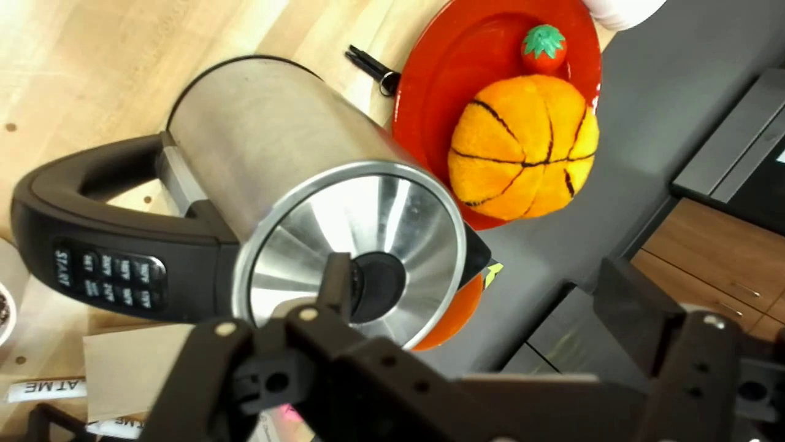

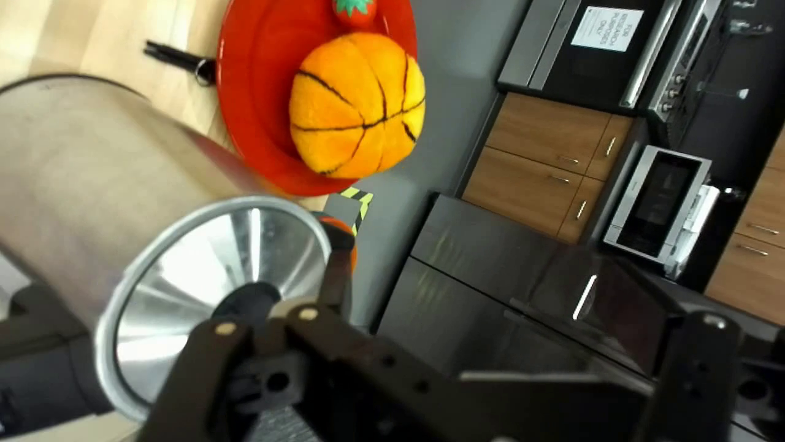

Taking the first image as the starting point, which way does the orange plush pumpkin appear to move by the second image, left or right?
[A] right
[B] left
[B] left
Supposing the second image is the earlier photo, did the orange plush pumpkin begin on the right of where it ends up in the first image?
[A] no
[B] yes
[A] no
